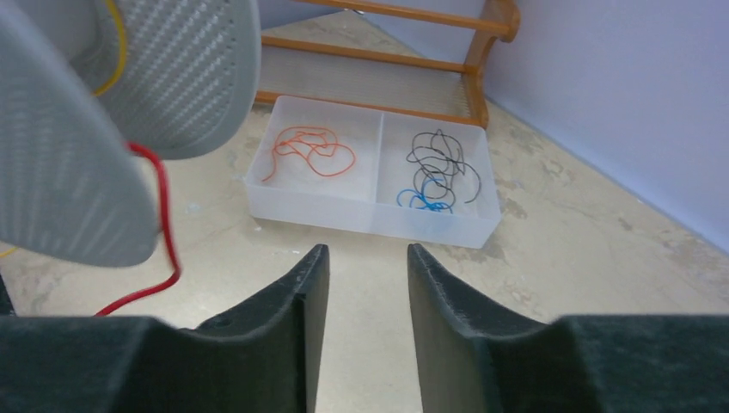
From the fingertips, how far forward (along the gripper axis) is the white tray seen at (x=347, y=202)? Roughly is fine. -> about 0.18 metres
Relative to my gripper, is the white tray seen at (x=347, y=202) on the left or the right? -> left
